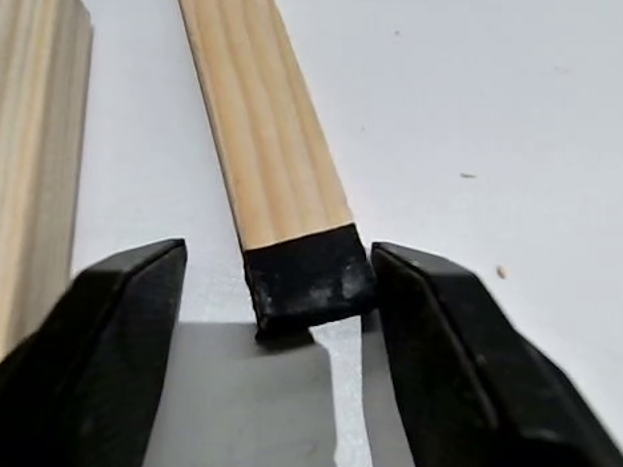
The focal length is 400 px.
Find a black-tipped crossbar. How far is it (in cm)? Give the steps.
Location: (258, 100)
Edge pixels: (208, 116), (308, 92)
Apparent size = √((308 − 208)² + (116 − 92)²) = 103 px
Real size ≈ 2.8 cm
Depth = focal length × real size / apparent size = 400 × 2.8 / 103 = 10.9 cm
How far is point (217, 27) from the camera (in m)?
0.12
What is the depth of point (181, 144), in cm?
12.6
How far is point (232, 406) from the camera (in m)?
0.09
